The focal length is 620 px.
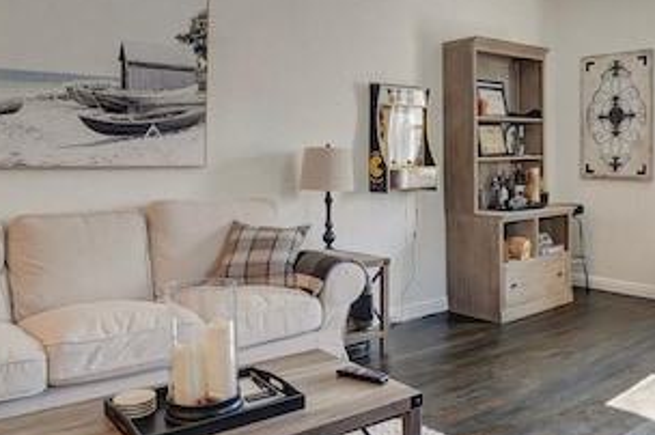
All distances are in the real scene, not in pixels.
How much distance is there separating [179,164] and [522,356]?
216 cm

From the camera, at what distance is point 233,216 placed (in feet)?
11.3

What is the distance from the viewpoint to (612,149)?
492 cm

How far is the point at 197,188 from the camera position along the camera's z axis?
3.59 metres

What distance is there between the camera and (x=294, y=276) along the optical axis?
3291 millimetres

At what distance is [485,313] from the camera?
14.2 feet

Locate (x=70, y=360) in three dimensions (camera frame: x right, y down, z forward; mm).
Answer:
(-902, 505, 2477)

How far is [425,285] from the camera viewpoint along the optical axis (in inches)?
180

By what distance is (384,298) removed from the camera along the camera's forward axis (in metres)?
3.58

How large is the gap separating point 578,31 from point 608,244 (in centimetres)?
186

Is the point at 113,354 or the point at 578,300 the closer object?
the point at 113,354

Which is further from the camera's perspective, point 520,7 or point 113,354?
point 520,7

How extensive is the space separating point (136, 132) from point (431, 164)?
2019 mm

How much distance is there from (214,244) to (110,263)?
50cm

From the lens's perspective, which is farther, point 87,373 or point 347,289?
point 347,289

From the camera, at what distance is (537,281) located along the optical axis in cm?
445

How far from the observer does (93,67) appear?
322 centimetres

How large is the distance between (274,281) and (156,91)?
117 cm

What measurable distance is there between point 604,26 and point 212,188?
11.5 feet

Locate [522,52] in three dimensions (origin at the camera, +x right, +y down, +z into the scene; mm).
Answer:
(1503, -1266, 4543)

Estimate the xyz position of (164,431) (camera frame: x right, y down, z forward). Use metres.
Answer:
(-0.36, 0.49, 1.58)

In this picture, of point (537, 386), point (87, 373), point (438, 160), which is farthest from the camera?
point (438, 160)

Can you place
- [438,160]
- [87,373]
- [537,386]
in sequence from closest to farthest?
[87,373]
[537,386]
[438,160]
